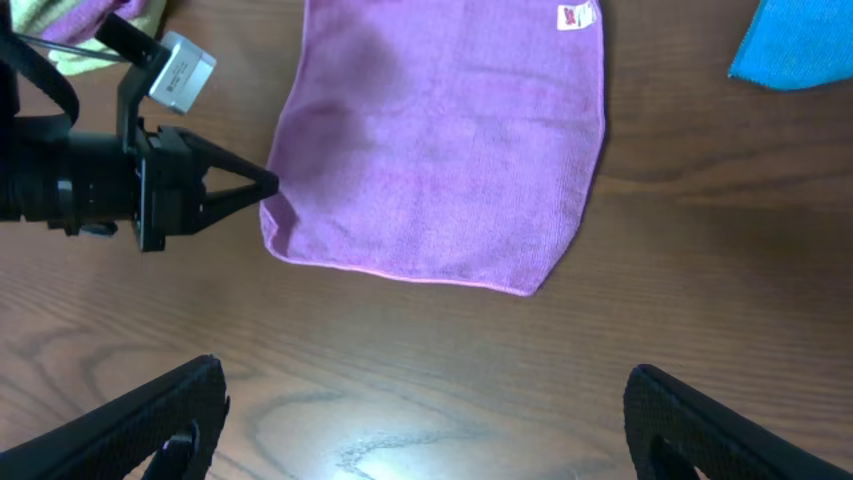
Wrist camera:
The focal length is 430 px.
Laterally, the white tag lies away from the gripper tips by 4.9 inches to the right.
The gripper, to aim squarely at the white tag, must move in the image up.
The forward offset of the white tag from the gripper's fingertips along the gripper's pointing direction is 13.2 inches.
